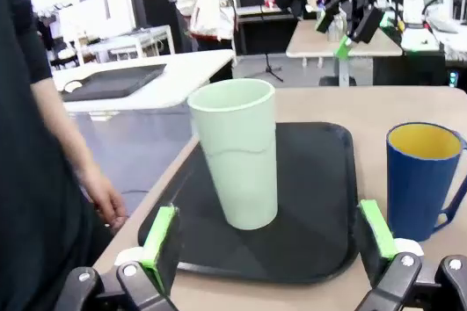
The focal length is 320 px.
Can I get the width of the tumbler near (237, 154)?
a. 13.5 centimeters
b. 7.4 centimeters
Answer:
b
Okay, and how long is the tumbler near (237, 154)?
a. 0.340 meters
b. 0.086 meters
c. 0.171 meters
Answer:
c
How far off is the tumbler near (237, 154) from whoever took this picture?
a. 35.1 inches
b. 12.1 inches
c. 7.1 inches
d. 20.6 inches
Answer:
b
